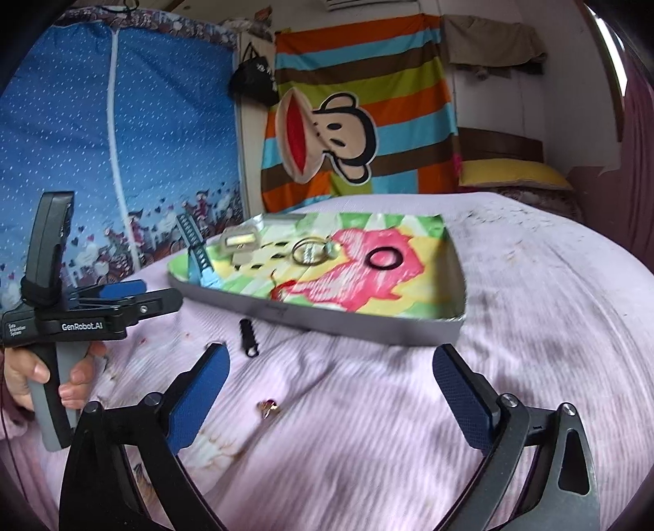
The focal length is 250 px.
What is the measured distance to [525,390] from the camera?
0.382 feet

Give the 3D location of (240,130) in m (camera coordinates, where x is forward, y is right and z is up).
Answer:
(1.226, -0.514, 0.847)

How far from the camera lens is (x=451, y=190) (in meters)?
1.206

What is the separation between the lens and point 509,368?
0.144 m

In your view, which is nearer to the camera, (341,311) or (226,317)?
(341,311)

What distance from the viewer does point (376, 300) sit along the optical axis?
261mm

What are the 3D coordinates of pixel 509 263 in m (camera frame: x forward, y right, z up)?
(0.262, 0.231, 0.016)

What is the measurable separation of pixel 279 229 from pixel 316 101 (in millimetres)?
1437

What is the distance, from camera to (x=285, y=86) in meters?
1.319

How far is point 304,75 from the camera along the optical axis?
4.411 ft

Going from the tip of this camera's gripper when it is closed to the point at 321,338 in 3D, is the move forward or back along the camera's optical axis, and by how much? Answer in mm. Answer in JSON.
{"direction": "forward", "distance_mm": 95}

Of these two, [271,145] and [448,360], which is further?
[271,145]

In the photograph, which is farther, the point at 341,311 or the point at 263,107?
the point at 263,107

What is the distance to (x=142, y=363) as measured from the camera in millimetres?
166

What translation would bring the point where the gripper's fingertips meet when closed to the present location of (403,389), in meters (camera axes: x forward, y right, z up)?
(0.024, 0.049, -0.041)

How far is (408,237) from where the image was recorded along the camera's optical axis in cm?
36.7

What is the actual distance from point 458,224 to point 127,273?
1036 mm

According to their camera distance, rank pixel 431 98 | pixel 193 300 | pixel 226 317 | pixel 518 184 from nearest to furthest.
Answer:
pixel 226 317 < pixel 193 300 < pixel 518 184 < pixel 431 98

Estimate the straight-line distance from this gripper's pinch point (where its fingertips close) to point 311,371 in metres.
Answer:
0.064

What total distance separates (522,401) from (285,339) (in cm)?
20.9

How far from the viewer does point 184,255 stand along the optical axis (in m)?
0.313

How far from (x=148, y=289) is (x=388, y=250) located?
34.1 centimetres

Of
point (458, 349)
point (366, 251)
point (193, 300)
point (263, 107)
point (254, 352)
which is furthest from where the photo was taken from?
point (263, 107)

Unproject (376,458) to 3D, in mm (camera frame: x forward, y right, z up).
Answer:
(117, 28, -107)

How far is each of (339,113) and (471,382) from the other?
68.62 inches

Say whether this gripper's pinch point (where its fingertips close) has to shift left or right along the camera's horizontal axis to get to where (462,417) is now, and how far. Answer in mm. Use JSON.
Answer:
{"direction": "right", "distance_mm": 49}

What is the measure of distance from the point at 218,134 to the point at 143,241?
655 mm
